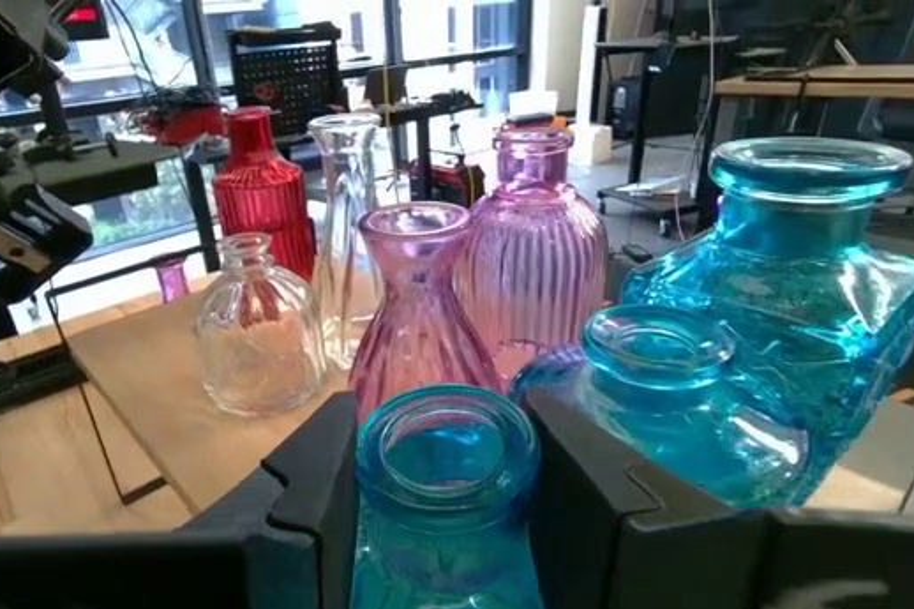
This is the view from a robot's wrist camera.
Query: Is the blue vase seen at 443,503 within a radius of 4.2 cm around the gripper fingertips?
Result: Yes
